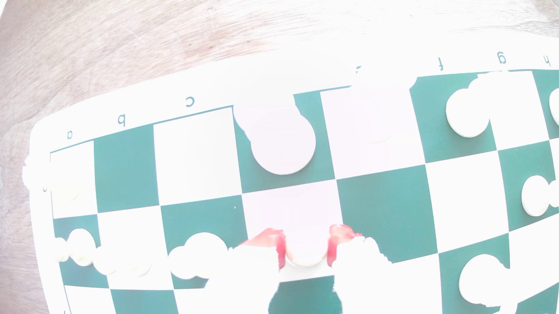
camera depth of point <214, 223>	5.6 inches
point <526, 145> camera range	5.3 inches
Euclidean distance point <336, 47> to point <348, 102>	1.0 inches
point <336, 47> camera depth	5.9 inches
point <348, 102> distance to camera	5.7 inches
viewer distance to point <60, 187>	6.0 inches
